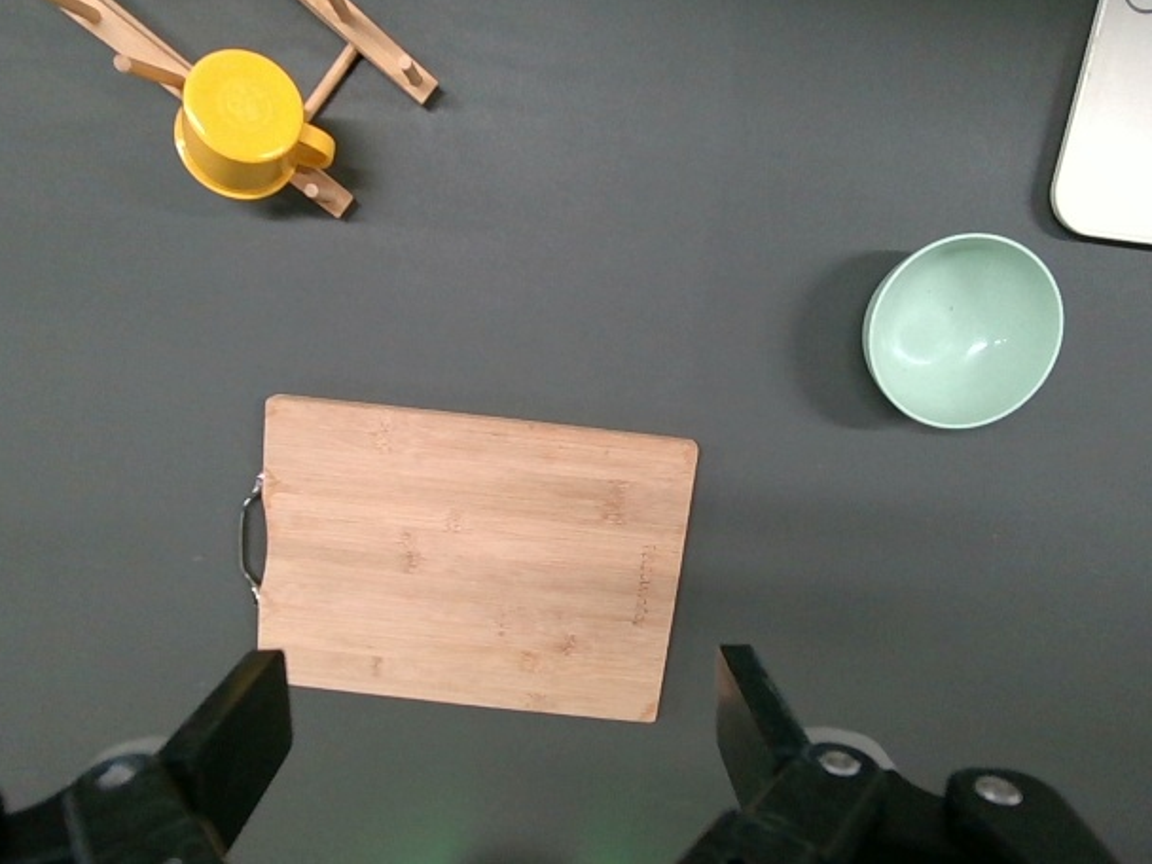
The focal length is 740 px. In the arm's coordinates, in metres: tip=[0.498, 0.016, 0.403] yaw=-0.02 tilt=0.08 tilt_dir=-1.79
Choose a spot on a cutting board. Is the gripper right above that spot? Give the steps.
Cutting board: at (463, 559)
Where the gripper would land: (546, 411)
Error right in the image ≈ -0.067 m
Error up in the image ≈ -0.116 m
Image right, in the arm's axes = (cos(yaw), sin(yaw)) = (cos(-0.02), sin(-0.02)) = (1.000, -0.020)
Image up, in the arm's axes = (-sin(yaw), cos(yaw)) = (0.020, 1.000)
Move = error right × image right + error up × image up = -0.067 × (1.000, -0.020) + (-0.116) × (0.020, 1.000) = (-0.069, -0.115) m
Goal = tip + move = (0.498, 0.016) + (-0.069, -0.115) = (0.429, -0.099) m
Distance to move = √((-0.069)² + (-0.115)²) = 0.134 m
Lined up (within 0.02 m)? 0.134 ≥ 0.02, so no
